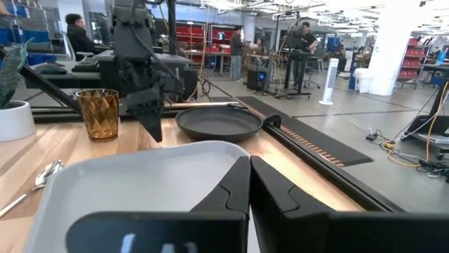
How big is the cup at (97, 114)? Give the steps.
True size ≈ 13.1 cm
Opposite edges: (97, 89), (98, 141)
Apparent size = √((98 - 97)² + (141 - 89)²) = 52 px
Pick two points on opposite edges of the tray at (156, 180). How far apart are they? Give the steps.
True size ≈ 36.1 cm
Opposite edges: (34, 220), (243, 150)
Apparent size = √((243 - 34)² + (220 - 150)²) = 220 px
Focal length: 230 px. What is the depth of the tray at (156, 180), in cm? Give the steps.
Distance = focal length · true size / apparent size = 230 · 36.1 / 220 = 37.7 cm
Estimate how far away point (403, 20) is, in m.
4.336
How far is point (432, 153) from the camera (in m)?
2.598
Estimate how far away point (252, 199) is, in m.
0.090
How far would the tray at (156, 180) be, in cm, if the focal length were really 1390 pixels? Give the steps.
Distance = focal length · true size / apparent size = 1390 · 36.1 / 220 = 228.1 cm
